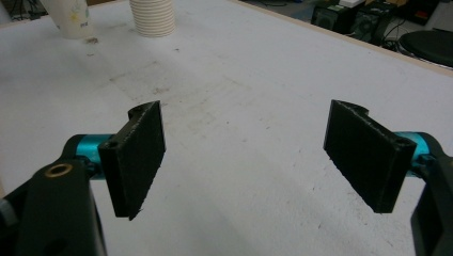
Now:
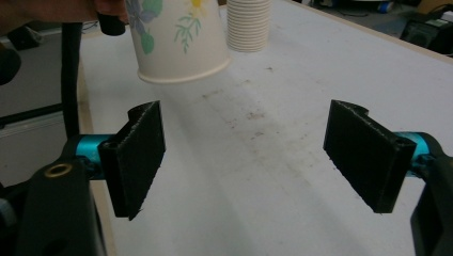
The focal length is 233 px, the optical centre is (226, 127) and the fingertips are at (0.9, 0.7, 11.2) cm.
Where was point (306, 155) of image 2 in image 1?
[209, 117]
